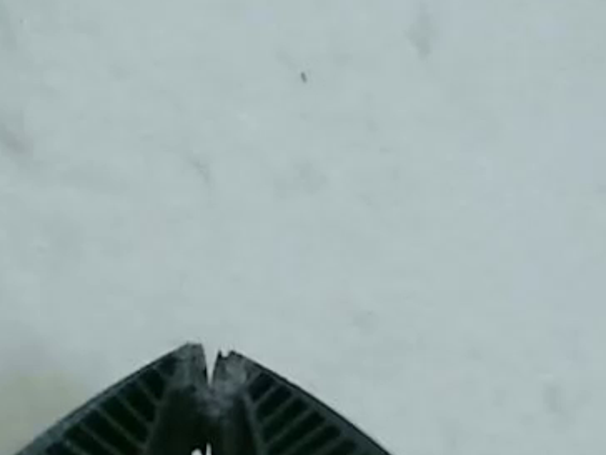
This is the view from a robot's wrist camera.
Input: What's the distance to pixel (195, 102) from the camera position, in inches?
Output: Roughly 9.0 in.
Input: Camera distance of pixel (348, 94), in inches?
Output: 9.6 in.
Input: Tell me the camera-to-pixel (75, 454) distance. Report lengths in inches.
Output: Approximately 4.1 in.
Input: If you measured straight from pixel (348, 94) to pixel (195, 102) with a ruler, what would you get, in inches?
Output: I'd say 2.0 in.
